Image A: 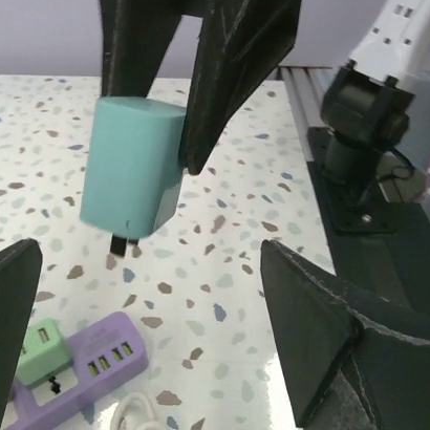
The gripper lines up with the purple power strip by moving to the left.
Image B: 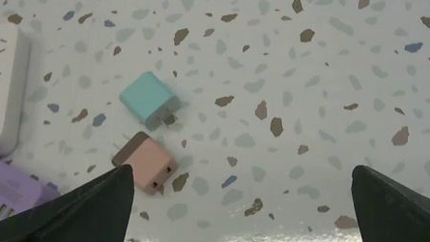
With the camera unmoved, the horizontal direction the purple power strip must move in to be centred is right.
